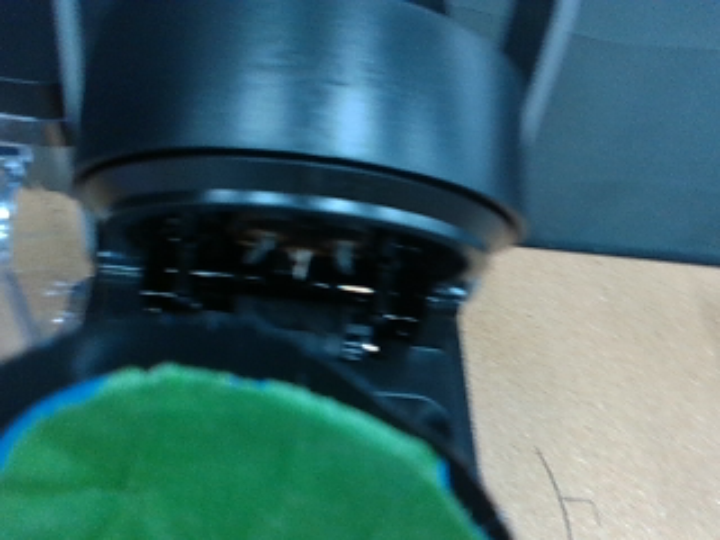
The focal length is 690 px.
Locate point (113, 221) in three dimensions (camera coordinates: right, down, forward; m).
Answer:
(-0.055, -0.010, 0.149)

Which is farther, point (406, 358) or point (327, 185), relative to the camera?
point (406, 358)

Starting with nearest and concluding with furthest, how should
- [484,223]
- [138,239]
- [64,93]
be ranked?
[484,223] < [138,239] < [64,93]

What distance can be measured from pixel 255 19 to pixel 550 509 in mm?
452

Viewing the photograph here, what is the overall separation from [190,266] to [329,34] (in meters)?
0.106

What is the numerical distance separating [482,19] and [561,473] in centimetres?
33.6

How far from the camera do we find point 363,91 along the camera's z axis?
0.408 ft

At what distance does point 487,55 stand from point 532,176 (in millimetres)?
475

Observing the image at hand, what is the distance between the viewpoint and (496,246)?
0.509 ft

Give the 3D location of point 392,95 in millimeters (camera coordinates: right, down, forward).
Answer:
(4, -32, 126)

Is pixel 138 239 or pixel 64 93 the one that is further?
pixel 64 93

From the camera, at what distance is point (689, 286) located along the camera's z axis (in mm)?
650

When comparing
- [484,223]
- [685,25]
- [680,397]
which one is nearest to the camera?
[484,223]

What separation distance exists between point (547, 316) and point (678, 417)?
5.08 inches

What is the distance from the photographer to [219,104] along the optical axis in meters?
0.122

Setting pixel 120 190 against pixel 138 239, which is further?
pixel 138 239

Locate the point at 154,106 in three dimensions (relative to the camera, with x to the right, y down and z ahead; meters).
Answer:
(-0.040, -0.030, 0.126)

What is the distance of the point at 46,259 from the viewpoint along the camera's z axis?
517 millimetres

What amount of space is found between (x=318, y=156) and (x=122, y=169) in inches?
1.60

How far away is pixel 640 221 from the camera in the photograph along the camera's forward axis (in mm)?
656

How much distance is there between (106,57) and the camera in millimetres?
138

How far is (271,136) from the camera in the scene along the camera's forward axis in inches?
4.74

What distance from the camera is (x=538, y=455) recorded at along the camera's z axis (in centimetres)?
51.5
